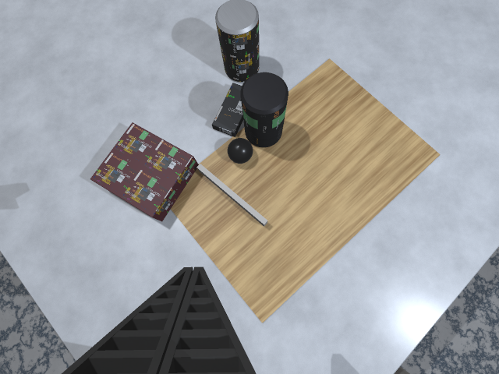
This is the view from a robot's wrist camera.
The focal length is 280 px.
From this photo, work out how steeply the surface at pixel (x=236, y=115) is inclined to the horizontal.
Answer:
Roughly 1 degree.
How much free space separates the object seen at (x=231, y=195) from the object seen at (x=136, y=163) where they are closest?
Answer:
Roughly 0.7 centimeters.
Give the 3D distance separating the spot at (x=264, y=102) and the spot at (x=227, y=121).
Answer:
Roughly 12.6 centimeters.
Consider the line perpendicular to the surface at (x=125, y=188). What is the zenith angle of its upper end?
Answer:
Roughly 0 degrees.
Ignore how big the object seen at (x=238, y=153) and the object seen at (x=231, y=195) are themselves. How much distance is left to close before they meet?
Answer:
Roughly 3.9 centimeters.
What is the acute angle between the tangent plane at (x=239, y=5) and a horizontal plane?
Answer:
Roughly 0 degrees.
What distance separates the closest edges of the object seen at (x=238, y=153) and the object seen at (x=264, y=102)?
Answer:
Roughly 0.6 centimeters.
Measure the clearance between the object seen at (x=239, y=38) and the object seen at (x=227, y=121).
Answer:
Roughly 1.4 centimeters.
